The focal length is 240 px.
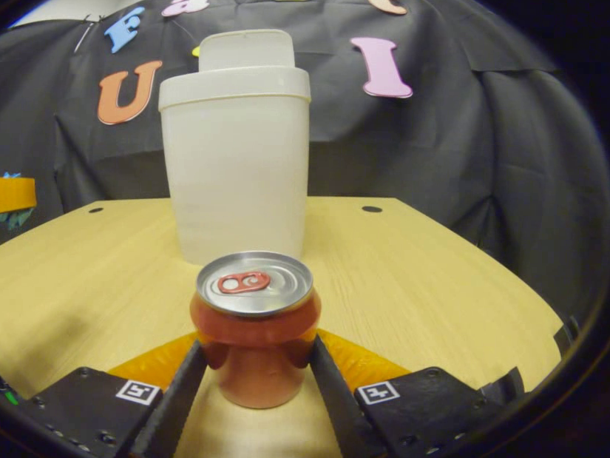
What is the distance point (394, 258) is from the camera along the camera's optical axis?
36.0 centimetres

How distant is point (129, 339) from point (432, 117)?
0.953 m

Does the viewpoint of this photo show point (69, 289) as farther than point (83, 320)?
Yes

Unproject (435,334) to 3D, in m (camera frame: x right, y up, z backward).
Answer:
(0.142, -0.119, -0.194)

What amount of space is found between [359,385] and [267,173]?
10.51 inches

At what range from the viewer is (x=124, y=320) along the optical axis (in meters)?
0.178

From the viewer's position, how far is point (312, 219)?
1.782 ft

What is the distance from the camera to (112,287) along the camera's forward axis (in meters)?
0.226

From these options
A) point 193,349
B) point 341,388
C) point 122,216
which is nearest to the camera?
point 341,388

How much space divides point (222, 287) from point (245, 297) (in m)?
0.013

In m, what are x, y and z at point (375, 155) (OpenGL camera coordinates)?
(0.237, 0.268, -0.714)

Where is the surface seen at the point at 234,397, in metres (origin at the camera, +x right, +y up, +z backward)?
(-0.041, -0.130, -0.115)

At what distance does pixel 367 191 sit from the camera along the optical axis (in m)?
0.771

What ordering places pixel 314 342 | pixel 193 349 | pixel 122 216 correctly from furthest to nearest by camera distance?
pixel 122 216
pixel 314 342
pixel 193 349

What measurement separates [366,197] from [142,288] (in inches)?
27.68

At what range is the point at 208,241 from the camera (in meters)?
0.310

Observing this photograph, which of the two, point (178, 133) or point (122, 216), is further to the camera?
point (122, 216)

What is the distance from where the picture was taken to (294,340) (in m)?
0.098

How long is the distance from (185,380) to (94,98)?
3.953ft

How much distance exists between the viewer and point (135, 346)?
0.490 feet

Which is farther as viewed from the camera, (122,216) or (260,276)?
(122,216)

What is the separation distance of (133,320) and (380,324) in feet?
0.852

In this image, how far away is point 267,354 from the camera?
0.093 m
